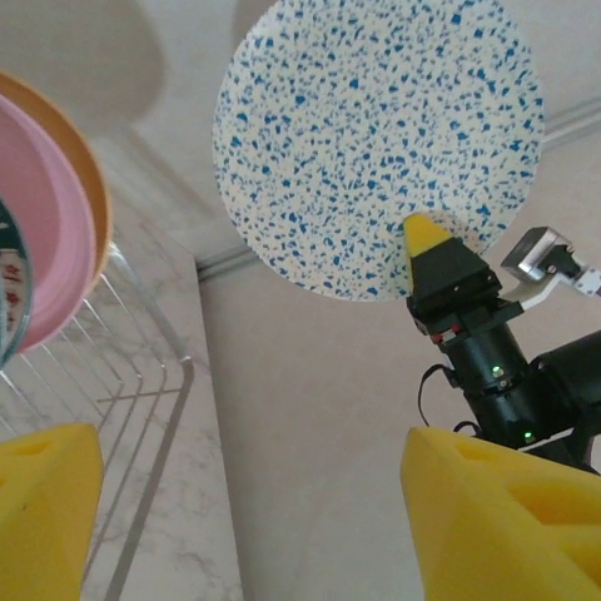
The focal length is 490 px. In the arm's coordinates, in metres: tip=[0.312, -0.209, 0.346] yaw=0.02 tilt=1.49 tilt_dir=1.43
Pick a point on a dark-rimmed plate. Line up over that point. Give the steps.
Dark-rimmed plate: pixel (9, 269)
Spot straight below the gripper: left of the picture
Offset right in the picture ≈ 0.011 m
Offset up in the picture ≈ 0.174 m
Picture right, in the arm's axes = (cos(yaw), sin(yaw)) = (cos(0.02), sin(0.02)) = (1.000, 0.020)
Picture up, in the arm's axes = (-sin(yaw), cos(yaw)) = (-0.020, 1.000)
Move = offset right * picture right + offset up * picture up = 0.011 * (1.000, 0.020) + 0.174 * (-0.020, 1.000) = (0.008, 0.174) m
New position = tip + move = (0.312, -0.209) + (0.008, 0.174) = (0.320, -0.035) m
Distance to move = sqrt(0.008^2 + 0.174^2) = 0.174 m
Already lined up (within 0.02 m)? 0.174 >= 0.02, so no
